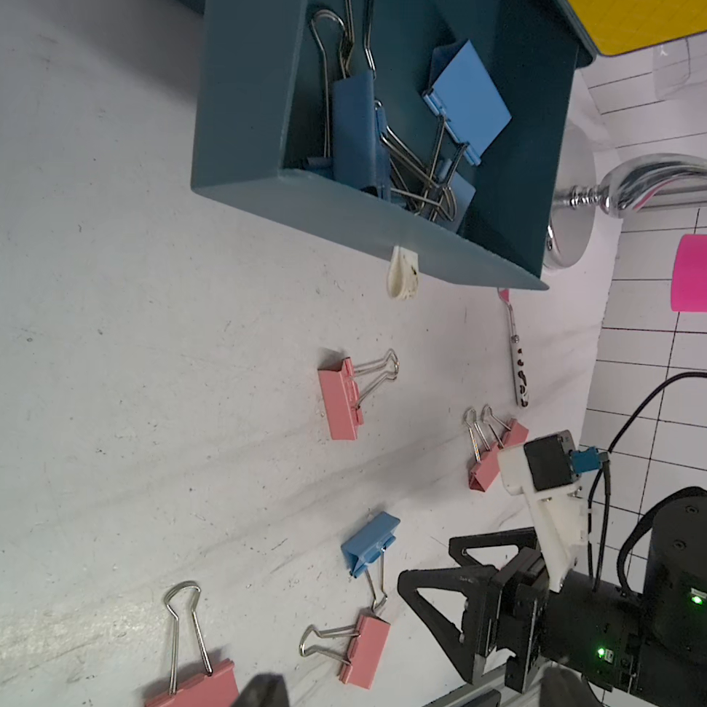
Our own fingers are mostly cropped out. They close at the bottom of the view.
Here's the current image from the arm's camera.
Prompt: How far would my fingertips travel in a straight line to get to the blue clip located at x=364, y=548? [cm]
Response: 30.5

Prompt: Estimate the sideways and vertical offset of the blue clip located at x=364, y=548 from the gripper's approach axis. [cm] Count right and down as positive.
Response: (-2.8, 18.1)

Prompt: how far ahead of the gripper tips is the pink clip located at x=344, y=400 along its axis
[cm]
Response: 24.9

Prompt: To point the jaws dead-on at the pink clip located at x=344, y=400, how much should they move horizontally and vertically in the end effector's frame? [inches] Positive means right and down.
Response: (-1.5, 2.4)

